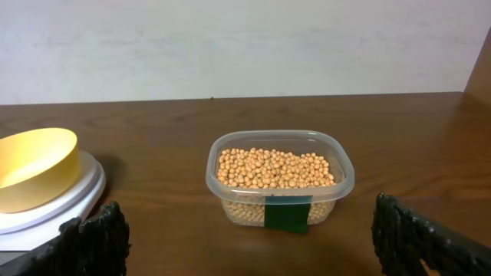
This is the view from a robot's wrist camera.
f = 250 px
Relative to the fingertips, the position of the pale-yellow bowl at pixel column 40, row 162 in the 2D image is higher.
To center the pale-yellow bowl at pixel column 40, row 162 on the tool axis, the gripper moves 27.3 cm to the left and 9.7 cm down.
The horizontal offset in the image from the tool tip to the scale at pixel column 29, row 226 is 23.5 cm to the left.
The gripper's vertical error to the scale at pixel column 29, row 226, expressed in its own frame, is 13.1 cm down.
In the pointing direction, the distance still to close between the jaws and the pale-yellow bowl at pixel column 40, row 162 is 21.2 cm.
